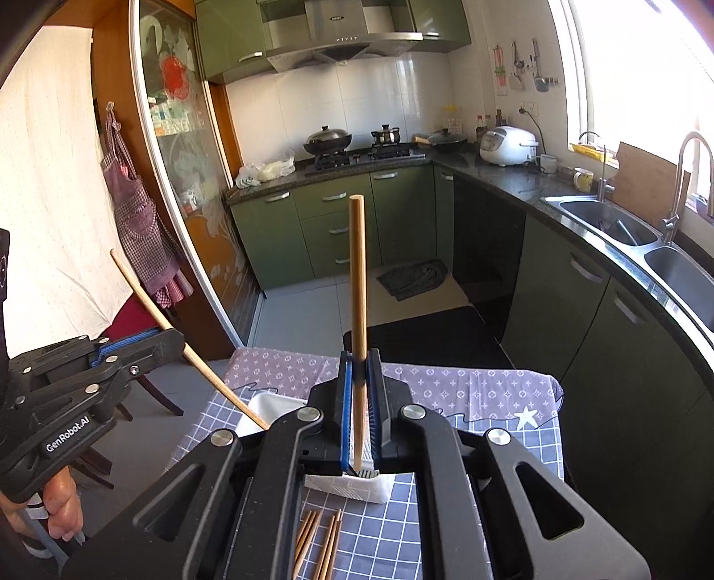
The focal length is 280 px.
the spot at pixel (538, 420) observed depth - 12.1 inches
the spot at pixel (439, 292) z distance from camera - 67.0 inches
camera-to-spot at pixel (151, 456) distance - 38.5 inches
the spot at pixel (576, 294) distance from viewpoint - 23.8 inches
